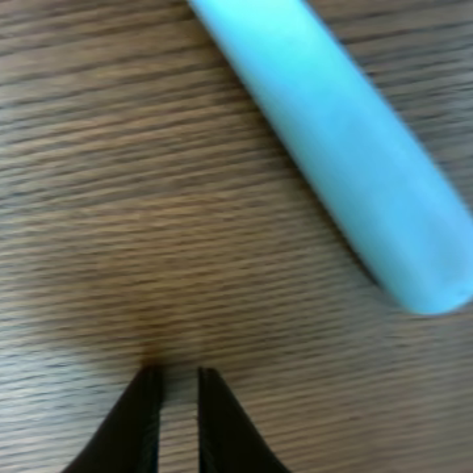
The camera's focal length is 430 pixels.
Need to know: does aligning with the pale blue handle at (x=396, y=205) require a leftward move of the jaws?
no
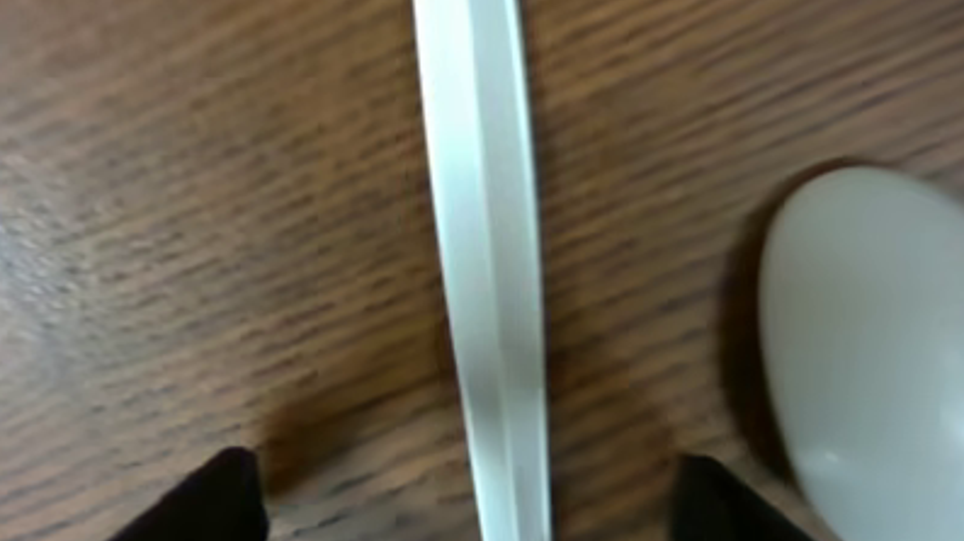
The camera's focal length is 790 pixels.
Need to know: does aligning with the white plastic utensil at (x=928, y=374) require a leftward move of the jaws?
no
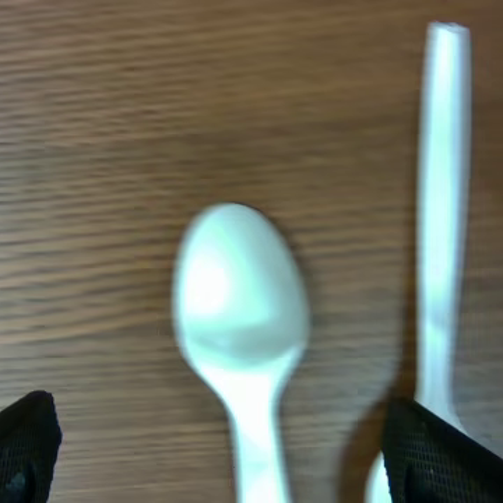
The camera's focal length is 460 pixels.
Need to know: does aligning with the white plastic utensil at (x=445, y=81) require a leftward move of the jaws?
no
